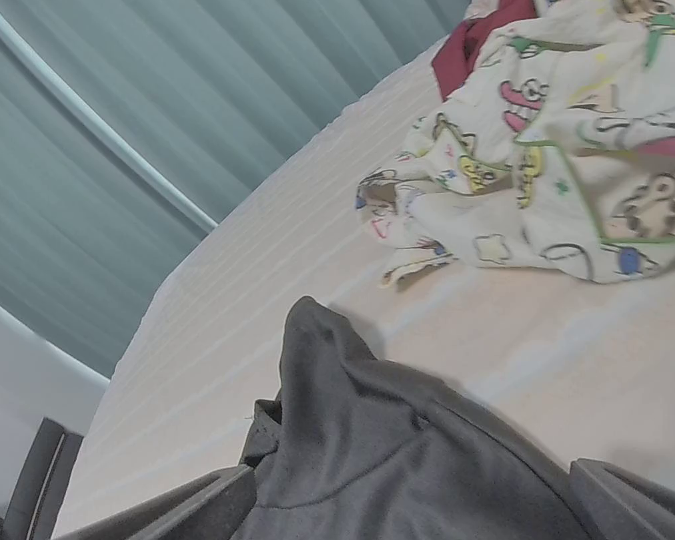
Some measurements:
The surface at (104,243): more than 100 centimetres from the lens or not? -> yep
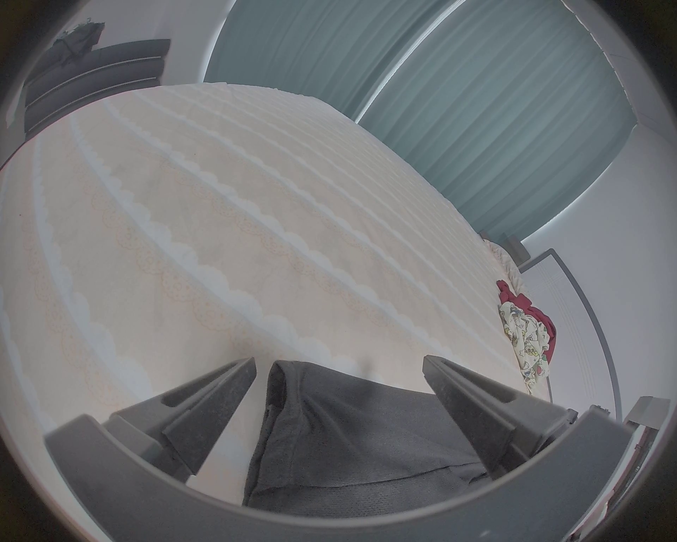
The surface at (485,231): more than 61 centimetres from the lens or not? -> yep
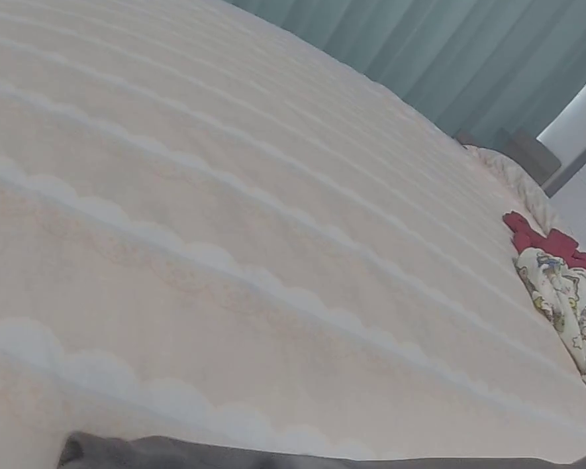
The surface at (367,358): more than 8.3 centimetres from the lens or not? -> yep
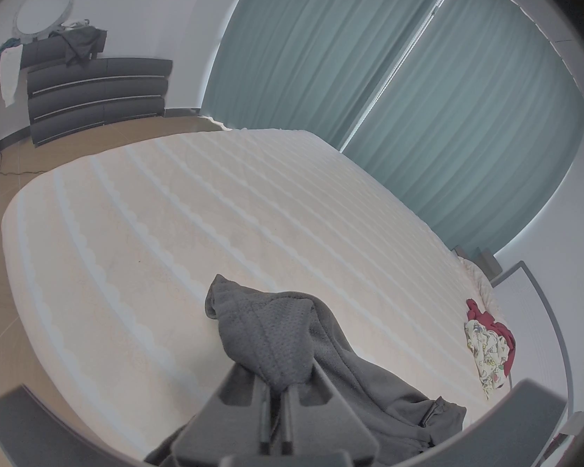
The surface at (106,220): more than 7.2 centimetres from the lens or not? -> yep
